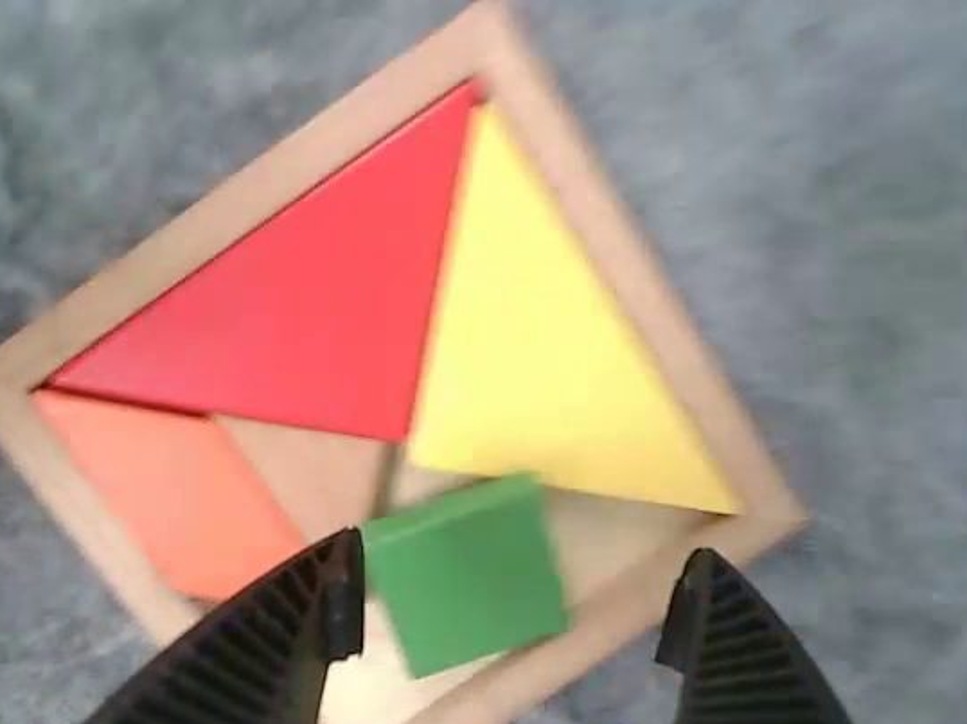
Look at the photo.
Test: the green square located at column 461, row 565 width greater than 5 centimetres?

No.

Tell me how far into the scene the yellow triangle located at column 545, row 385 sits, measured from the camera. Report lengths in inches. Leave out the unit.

6.3

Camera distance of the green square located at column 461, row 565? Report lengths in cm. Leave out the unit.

16.4

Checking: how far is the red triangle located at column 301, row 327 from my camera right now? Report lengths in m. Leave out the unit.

0.156

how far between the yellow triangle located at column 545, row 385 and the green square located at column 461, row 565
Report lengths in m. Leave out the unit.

0.040

